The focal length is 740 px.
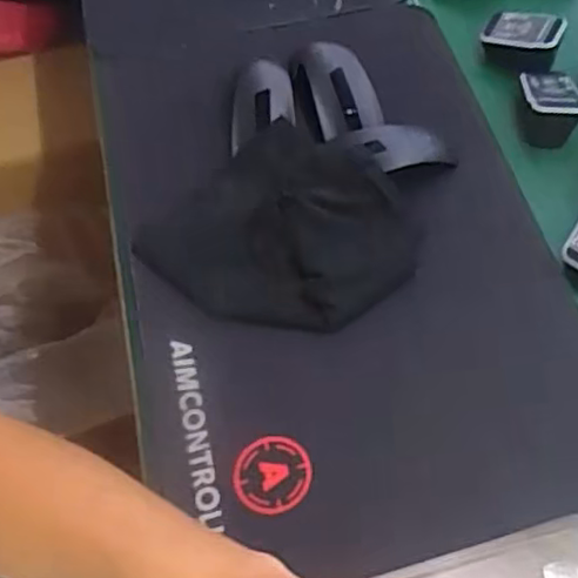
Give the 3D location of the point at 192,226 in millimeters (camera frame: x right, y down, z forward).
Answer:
(-72, -48, 576)

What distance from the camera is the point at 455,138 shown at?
0.587 m

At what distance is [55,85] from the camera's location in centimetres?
102.6

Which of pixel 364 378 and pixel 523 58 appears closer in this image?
pixel 364 378

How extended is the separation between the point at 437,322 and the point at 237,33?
350 millimetres

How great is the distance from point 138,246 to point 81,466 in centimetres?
20.2

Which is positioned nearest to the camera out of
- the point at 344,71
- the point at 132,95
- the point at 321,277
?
the point at 321,277

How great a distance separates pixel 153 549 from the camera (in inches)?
14.57

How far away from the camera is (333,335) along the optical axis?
0.518 m

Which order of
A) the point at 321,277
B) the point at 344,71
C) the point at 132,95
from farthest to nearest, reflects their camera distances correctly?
the point at 132,95, the point at 344,71, the point at 321,277

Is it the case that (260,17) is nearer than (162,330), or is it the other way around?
(162,330)

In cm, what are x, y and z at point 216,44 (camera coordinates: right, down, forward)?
(-6.5, -22.5, 68.6)

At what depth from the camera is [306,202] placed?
54.5 cm

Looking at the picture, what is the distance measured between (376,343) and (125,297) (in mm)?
181

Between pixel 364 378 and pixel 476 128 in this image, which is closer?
pixel 364 378

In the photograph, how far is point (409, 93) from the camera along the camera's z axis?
2.038 feet

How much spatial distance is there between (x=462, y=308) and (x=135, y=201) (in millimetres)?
267

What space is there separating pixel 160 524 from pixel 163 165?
1.029 ft

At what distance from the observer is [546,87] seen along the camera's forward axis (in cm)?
58.8

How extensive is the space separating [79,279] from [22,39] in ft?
1.257

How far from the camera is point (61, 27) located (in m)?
1.111

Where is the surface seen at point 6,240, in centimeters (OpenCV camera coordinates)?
(-34.1, -6.1, 94.8)

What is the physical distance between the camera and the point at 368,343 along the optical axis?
0.520 m
